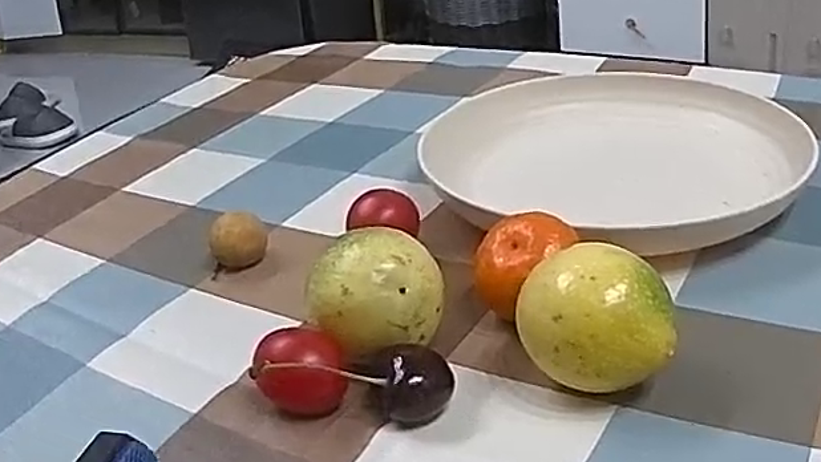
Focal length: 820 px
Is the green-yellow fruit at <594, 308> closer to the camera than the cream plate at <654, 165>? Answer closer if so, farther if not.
closer
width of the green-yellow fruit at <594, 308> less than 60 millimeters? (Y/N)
Y
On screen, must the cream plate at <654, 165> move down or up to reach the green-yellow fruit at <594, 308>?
down
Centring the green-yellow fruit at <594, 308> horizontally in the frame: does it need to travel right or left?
left
